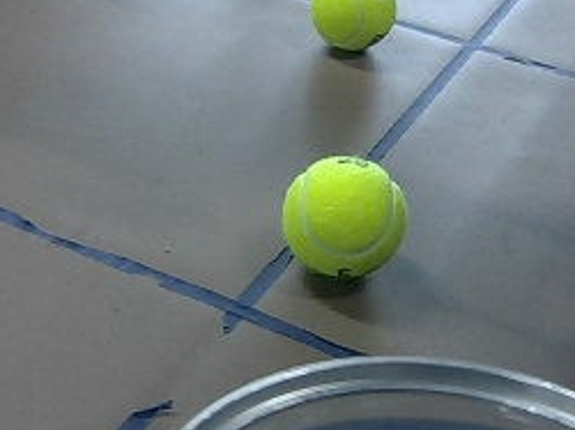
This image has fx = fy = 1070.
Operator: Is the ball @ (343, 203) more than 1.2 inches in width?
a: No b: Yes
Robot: b: Yes
